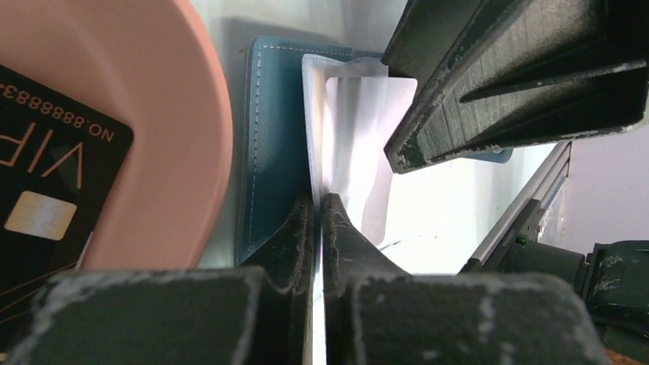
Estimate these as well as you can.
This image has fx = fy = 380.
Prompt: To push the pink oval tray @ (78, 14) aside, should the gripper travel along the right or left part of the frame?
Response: left

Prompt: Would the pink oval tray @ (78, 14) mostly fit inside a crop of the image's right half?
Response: no

